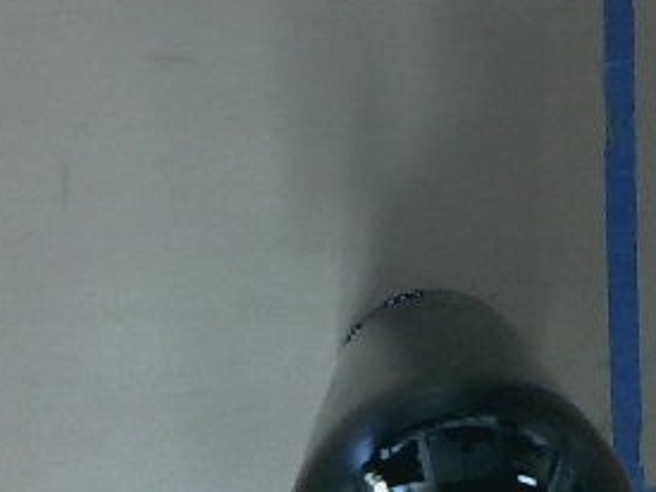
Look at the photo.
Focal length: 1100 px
Q: Find which of the spot at pixel (542, 29) and the spot at pixel (366, 404) lies farther from the camera.
A: The spot at pixel (542, 29)
Q: The spot at pixel (406, 163) is how far from the camera? In centimetres, please. Round it.
A: About 36cm
Q: Looking at this photo, what's the depth of the spot at pixel (576, 189)? In centimetres, please. Round it.
A: About 36cm
Q: How far off is the spot at pixel (79, 185) from whoever took this picture? In centimetres, please. Round it.
A: About 37cm
Q: Could you tell me how far apart the spot at pixel (406, 163) and the spot at pixel (411, 17) really are? In centimetres, please. Round it.
A: About 5cm
Q: What's the z-distance of the spot at pixel (411, 17) from the camera? In centimetres, please. Round it.
A: About 36cm
